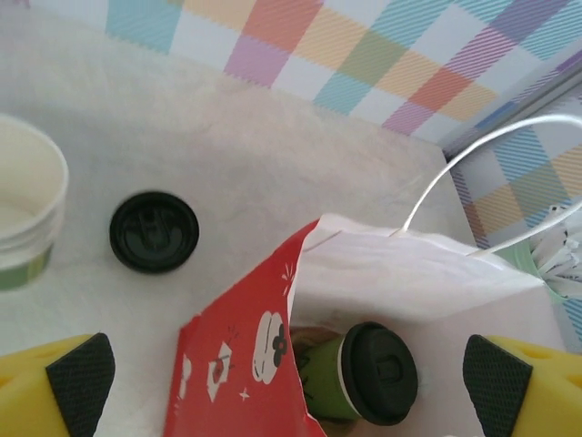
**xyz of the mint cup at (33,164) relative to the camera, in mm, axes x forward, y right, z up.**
250, -179, 39

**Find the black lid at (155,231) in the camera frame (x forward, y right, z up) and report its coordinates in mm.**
391, -143, -13

